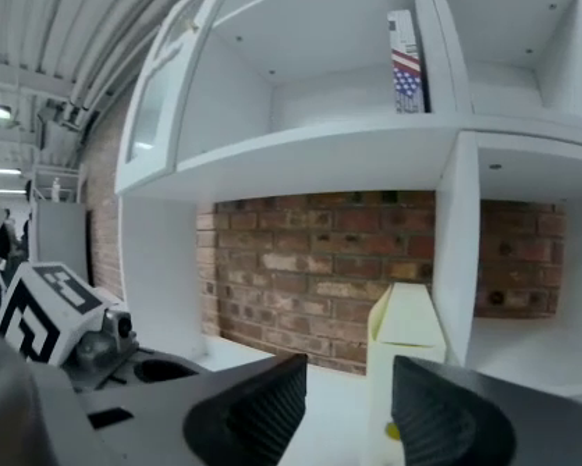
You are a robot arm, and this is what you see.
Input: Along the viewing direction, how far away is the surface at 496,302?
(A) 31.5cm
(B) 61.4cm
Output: (A) 31.5cm
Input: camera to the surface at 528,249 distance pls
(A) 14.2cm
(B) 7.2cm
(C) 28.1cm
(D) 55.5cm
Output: (C) 28.1cm
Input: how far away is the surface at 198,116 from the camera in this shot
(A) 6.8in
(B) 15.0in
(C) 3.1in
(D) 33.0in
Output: (B) 15.0in
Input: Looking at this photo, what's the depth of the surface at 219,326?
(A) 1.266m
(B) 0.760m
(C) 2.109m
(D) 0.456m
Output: (B) 0.760m
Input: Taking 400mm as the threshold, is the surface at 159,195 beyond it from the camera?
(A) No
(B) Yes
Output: (B) Yes
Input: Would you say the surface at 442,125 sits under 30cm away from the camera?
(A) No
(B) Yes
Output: (B) Yes
